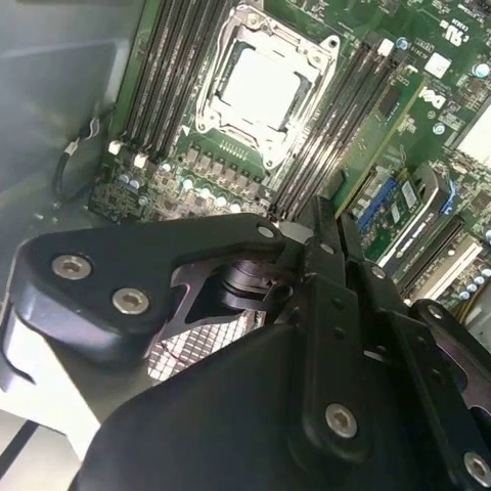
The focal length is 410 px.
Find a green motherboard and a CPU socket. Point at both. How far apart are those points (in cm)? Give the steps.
Green motherboard: pixel (431, 115), depth ~ 27.9 cm
CPU socket: pixel (267, 79), depth ~ 27.0 cm
Offset in the image plane ~ 11.4 cm
Depth offset = 27.9 - 27.0 = 0.9 cm
Straight-line distance = sqrt(offset in the image plane**2 + depth offset**2) = sqrt(11.4**2 + 0.9**2) = 11.4 cm
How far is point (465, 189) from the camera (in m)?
0.303
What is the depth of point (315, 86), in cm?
27.3
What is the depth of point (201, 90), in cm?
28.3
